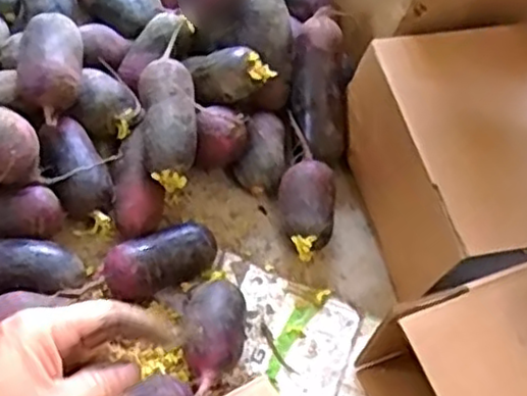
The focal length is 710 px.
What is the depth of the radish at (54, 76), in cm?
78.1
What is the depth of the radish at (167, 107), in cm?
75.4
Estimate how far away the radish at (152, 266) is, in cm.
73.6
